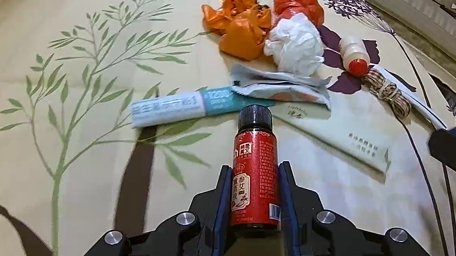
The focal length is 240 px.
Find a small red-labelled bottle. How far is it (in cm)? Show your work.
Position in the image: (255, 175)
Endpoints: (232, 170), (277, 170)
Apparent span = 277 - 232 = 45 px
Actual span ≈ 2.1 cm
Distance = focal length * actual span / apparent span = 240 * 2.1 / 45 = 11.2 cm
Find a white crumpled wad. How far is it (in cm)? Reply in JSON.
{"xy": [297, 44], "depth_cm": 15.9}
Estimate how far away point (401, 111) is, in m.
0.180
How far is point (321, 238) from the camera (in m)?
0.071
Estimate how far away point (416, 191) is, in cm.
13.9
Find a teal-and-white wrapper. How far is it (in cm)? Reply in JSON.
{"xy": [177, 110], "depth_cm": 14.1}
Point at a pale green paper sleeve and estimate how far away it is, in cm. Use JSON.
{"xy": [346, 141], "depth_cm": 14.9}
